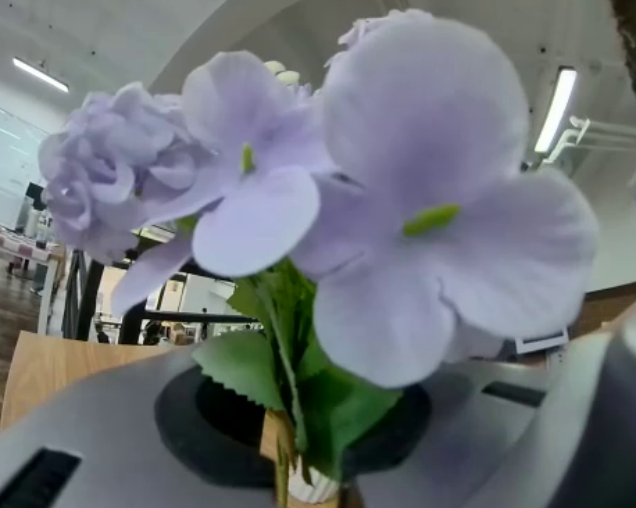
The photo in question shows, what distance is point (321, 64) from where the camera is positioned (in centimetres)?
197.4

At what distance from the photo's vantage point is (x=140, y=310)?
51.4 centimetres

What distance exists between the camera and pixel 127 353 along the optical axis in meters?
0.326

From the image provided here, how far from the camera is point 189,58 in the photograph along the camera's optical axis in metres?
0.804

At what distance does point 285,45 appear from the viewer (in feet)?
5.629

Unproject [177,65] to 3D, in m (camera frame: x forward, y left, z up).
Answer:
(0.838, 0.872, 1.222)

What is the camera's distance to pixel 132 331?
48.7cm

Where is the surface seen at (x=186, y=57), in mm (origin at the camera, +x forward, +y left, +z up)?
(789, 760, 1206)

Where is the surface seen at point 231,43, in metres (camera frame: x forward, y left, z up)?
(0.751, 0.432, 1.163)

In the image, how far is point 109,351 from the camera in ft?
0.961

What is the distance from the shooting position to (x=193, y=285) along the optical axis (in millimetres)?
7082

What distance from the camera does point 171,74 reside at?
89.5 cm
